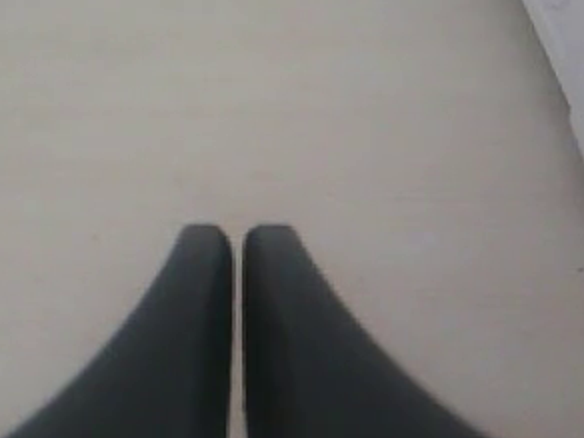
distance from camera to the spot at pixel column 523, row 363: 35.7 cm
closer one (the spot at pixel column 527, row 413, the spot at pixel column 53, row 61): the spot at pixel column 527, row 413
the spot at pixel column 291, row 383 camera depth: 8.0 cm
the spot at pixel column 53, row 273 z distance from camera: 38.8 cm
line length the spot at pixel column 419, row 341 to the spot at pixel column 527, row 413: 4.3 cm
